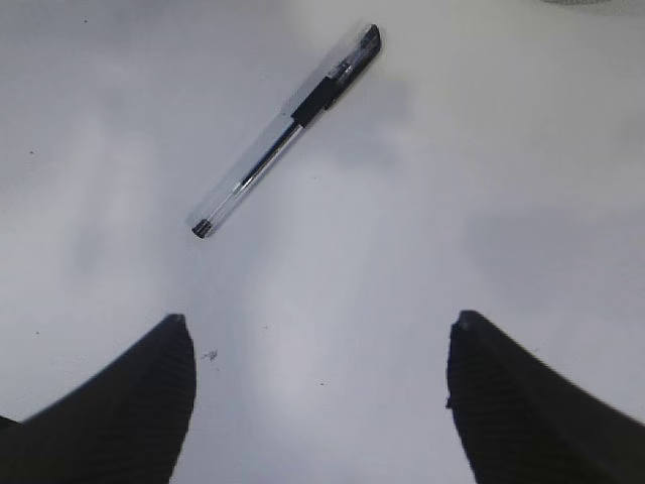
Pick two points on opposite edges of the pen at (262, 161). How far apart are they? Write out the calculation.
Actual size ≈ 14.7 cm
Edges: (196, 234), (379, 34)
Apparent size = √((379 - 196)² + (234 - 34)²) = 271 px
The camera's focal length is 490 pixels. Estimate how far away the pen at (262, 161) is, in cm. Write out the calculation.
Distance from the camera = focal length · actual size / apparent size = 490 · 14.7 / 271 = 26.6 cm
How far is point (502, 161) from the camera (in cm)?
29.0
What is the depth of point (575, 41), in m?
0.290
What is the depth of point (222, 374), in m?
0.281
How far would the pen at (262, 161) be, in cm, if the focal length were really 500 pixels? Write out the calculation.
Distance from the camera = focal length · actual size / apparent size = 500 · 14.7 / 271 = 27.1 cm
